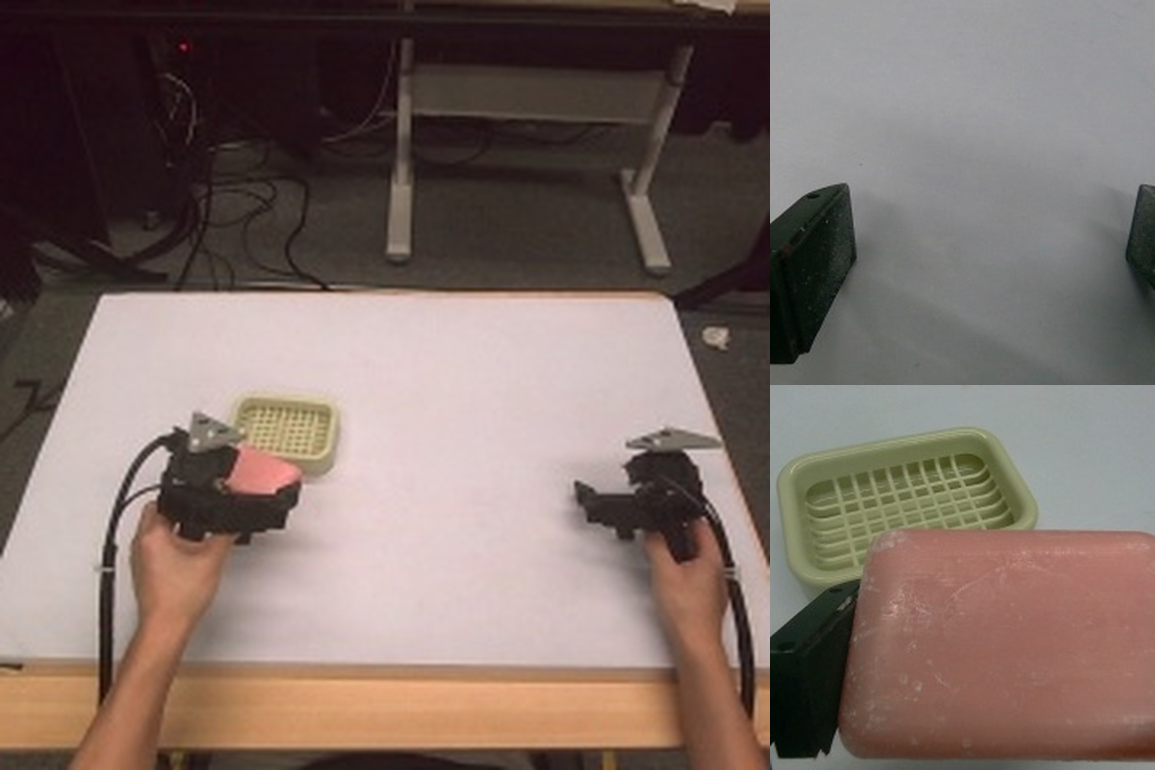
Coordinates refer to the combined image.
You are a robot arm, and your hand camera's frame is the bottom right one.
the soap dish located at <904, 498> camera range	20 cm
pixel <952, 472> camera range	21 cm
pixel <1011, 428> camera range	26 cm
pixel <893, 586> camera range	8 cm
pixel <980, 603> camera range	8 cm
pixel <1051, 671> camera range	7 cm
